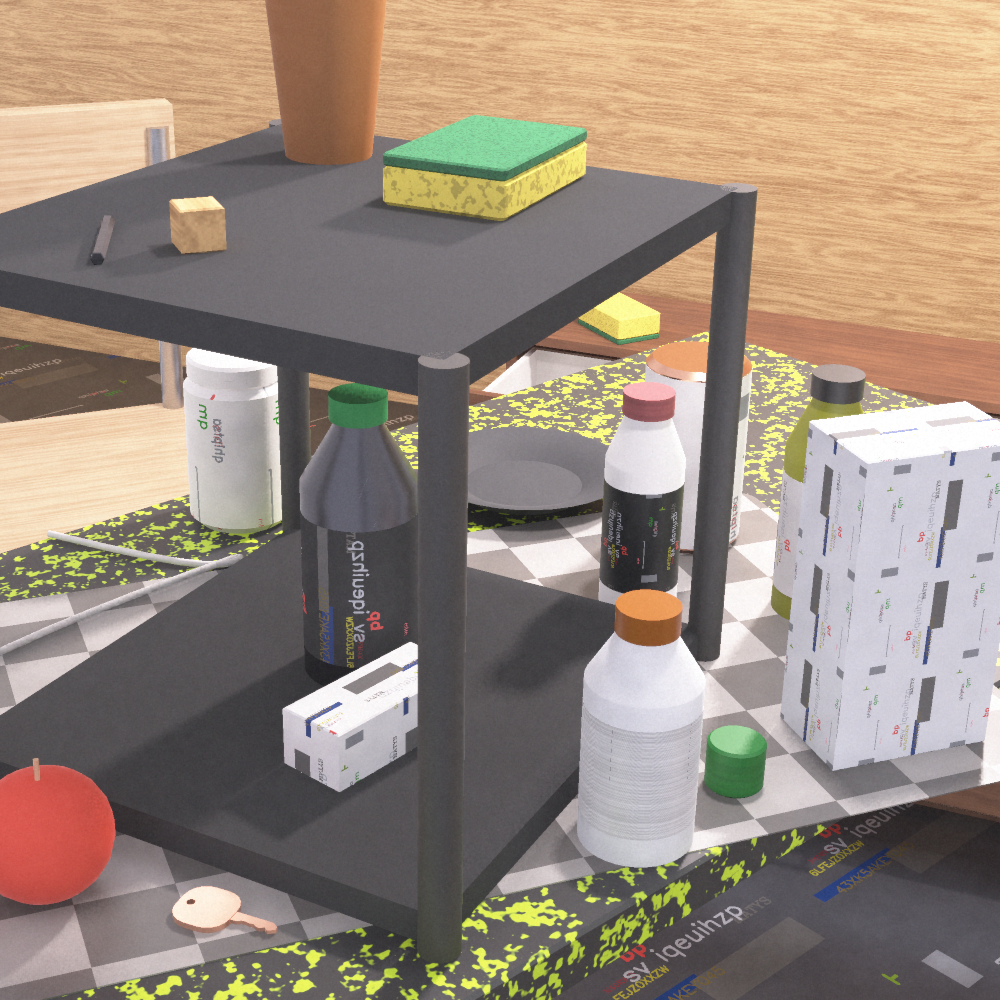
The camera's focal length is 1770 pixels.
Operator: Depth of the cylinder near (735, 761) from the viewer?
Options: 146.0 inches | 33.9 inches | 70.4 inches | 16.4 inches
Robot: 33.9 inches
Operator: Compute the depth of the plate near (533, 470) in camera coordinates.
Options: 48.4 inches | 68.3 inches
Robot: 48.4 inches
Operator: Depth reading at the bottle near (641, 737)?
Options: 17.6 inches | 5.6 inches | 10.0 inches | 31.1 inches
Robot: 31.1 inches
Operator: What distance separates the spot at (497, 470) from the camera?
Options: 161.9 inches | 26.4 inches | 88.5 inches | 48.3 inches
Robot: 48.3 inches
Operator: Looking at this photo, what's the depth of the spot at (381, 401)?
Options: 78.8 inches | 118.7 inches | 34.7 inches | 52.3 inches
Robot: 34.7 inches
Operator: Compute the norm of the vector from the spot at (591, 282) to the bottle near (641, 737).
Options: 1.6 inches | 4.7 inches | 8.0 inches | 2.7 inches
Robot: 8.0 inches
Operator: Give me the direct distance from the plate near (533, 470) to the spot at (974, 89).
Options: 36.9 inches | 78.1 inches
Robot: 78.1 inches
